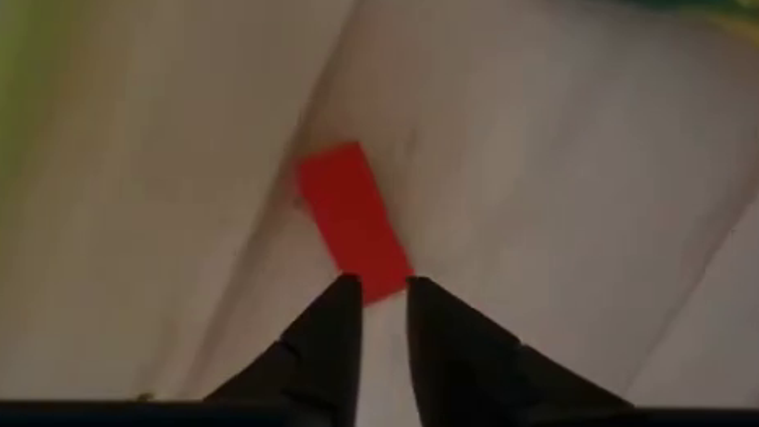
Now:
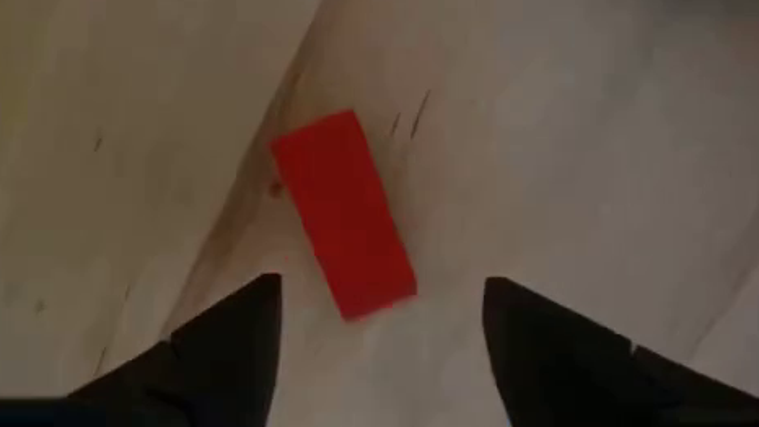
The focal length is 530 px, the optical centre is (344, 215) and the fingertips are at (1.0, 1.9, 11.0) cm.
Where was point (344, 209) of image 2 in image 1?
[351, 219]
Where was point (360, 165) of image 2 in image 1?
[362, 184]
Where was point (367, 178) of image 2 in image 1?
[368, 194]
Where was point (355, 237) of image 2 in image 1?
[360, 241]
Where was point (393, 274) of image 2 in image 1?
[392, 270]
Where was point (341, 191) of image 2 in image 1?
[347, 205]
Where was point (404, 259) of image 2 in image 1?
[402, 257]
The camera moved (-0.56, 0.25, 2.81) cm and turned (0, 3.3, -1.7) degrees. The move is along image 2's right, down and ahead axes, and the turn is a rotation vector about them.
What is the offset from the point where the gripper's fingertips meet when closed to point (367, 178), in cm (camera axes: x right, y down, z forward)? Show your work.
Match in image 1: (368, 194)
Lens distortion: small
With the camera's turn undone = (368, 194) rotated by (0, -3.3, 1.7) degrees = (338, 194)
Disparity in x = 338 - 367 = -29 px
Pixels from centre = 338 - 344 = -6 px
Depth = (focal length · move right - pixels from centre · move ahead) / disparity = (530 · (-0.56) - (-6) · 2.81) / (-29) = (-296.8 - (-16.86)) / (-29) = -279.94 / (-29) = 9.7 cm
Right of the camera = (x - centre x) · depth / focal length = (367 - 344) · 9.7 / 530 = 0.4 cm
Down from the camera = (y - centre y) · depth / focal length = (178 - 215) · 9.7 / 530 = -0.7 cm
From the fingertips = (right, down, depth) - fingertips = (0.4, -0.7, 9.7) - (1.0, 1.9, 11.0) = (-0.6, -2.6, -1.3) cm
Is that point where the fingertips would close? no
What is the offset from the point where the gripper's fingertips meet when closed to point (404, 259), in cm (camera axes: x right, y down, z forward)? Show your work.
Match in image 1: (402, 257)
Lens distortion: small
With the camera's turn undone = (402, 257) rotated by (0, -3.3, 1.7) degrees = (370, 258)
Disparity in x = 370 - 404 = -34 px
Pixels from centre = 370 - 344 = 26 px
Depth = (focal length · move right - pixels from centre · move ahead) / disparity = (530 · (-0.56) - 26 · 2.81) / (-34) = (-296.8 - 73.06) / (-34) = -369.86 / (-34) = 10.9 cm
Right of the camera = (x - centre x) · depth / focal length = (404 - 344) · 10.9 / 530 = 1.2 cm
Down from the camera = (y - centre y) · depth / focal length = (259 - 215) · 10.9 / 530 = 0.9 cm
From the fingertips = (right, down, depth) - fingertips = (1.2, 0.9, 10.9) - (1.0, 1.9, 11.0) = (0.2, -1.0, -0.1) cm
Is that point where the fingertips would close? yes
